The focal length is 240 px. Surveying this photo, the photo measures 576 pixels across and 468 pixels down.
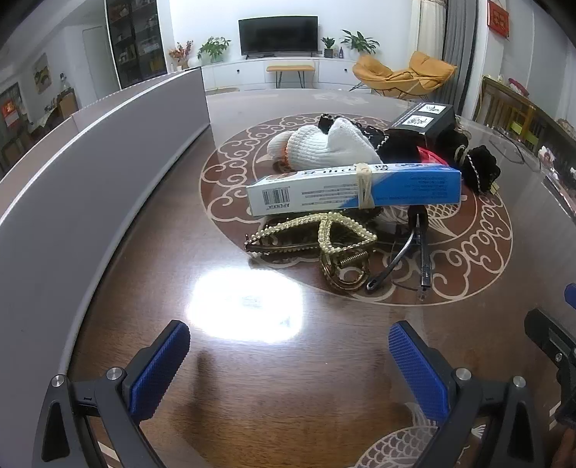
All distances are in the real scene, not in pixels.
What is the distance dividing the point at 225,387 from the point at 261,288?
0.066 m

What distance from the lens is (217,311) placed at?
13.7cm

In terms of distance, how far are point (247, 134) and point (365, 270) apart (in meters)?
0.252

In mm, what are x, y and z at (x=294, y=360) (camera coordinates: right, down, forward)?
(4, 69, 116)

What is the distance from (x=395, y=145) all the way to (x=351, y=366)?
197mm

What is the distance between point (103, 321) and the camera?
128mm

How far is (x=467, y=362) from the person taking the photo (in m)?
0.102

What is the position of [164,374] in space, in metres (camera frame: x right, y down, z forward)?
(-0.054, 0.060, 0.080)

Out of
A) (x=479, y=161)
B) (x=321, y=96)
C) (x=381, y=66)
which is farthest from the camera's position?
(x=381, y=66)

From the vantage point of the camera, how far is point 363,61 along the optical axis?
1729mm

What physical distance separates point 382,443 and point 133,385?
121 mm

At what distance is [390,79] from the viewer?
1524 mm

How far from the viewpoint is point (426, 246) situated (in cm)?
14.3

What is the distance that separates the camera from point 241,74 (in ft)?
7.647

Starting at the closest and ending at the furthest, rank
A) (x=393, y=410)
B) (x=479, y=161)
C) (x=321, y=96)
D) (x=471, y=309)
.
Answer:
(x=393, y=410) < (x=471, y=309) < (x=479, y=161) < (x=321, y=96)

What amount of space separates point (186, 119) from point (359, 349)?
31.7 centimetres

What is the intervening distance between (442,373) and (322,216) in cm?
11.4

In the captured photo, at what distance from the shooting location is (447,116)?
0.743 ft

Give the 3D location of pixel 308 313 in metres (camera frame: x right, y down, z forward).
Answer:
(0.012, 0.047, 0.136)

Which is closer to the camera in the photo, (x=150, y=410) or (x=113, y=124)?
(x=150, y=410)

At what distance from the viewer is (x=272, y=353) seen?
4.71 inches

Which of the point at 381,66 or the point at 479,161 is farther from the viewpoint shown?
the point at 381,66

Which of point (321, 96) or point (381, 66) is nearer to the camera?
point (321, 96)
